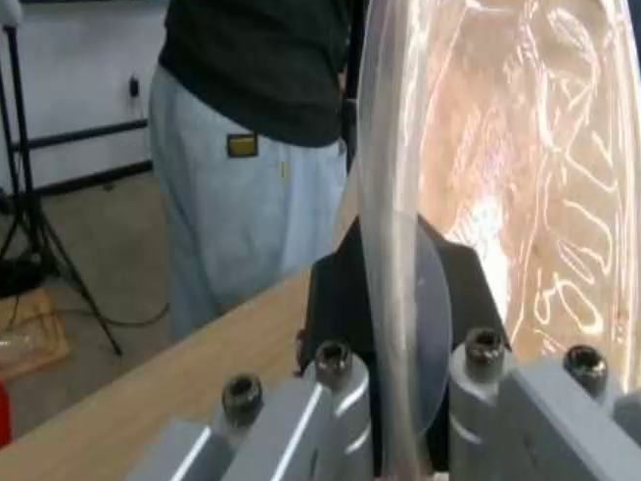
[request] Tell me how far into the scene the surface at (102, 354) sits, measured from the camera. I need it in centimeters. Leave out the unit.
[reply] 163.8
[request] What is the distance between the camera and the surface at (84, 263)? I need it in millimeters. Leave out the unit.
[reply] 1944
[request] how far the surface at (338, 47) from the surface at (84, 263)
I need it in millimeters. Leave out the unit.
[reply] 1533
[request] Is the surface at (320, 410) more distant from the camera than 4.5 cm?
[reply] yes
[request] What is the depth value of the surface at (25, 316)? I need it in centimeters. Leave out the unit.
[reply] 166.8
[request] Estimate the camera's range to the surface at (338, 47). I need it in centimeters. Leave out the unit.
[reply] 80.3
